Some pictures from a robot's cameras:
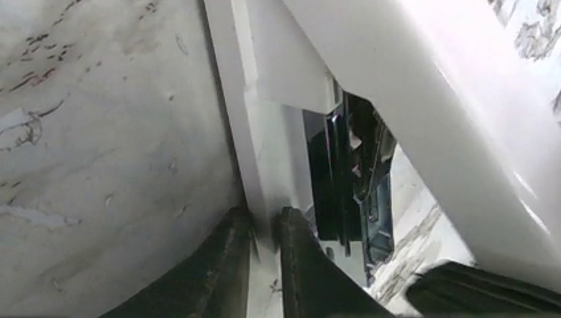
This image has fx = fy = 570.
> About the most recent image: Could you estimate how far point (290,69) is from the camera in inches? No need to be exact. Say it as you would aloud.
Five inches
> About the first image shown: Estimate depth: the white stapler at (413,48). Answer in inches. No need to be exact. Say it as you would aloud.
Four inches
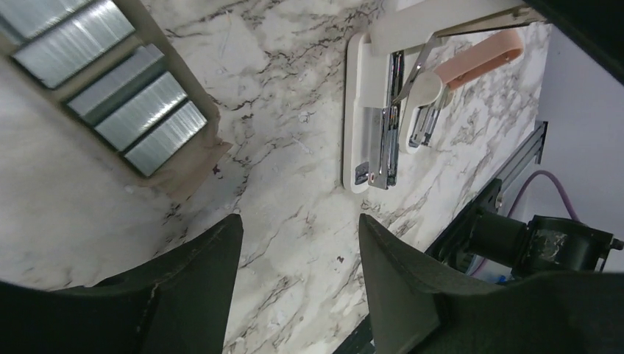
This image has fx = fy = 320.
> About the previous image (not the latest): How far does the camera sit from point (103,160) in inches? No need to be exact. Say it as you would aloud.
Five inches
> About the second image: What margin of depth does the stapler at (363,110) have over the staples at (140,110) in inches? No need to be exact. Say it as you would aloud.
Four inches
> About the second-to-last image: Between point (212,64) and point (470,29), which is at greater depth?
Point (212,64)
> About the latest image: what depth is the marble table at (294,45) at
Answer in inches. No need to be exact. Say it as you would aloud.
Seven inches
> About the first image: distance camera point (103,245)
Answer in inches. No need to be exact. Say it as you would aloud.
Five inches
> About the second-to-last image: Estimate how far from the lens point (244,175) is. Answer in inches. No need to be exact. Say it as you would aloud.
Six inches
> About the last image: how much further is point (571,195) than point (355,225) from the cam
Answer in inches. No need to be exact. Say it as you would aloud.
Fifteen inches
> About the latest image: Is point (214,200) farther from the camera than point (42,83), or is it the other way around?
Point (214,200)
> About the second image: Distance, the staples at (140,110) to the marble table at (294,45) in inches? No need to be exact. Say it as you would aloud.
Three inches
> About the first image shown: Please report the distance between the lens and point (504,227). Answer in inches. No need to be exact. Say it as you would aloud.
Four inches
